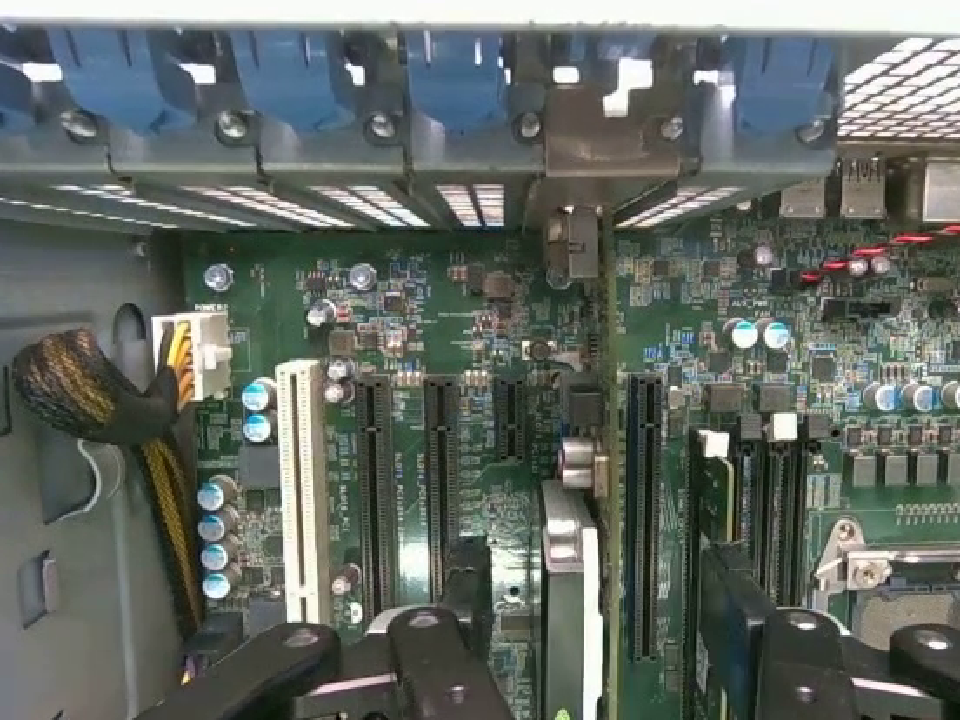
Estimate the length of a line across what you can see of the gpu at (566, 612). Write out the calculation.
Actual size ≈ 1.1 cm
Edge pixels: (545, 612), (599, 612)
Size in pixels = 599 - 545 = 54 px
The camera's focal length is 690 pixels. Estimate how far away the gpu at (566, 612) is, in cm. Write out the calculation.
Distance from the camera = focal length * actual size / size in pixels = 690 * 1.1 / 54 = 14.1 cm
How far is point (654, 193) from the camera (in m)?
0.123
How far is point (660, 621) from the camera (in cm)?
21.9
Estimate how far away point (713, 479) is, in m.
0.194
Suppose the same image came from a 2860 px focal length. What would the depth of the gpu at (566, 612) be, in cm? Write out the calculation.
Distance from the camera = focal length * actual size / size in pixels = 2860 * 1.1 / 54 = 58.3 cm
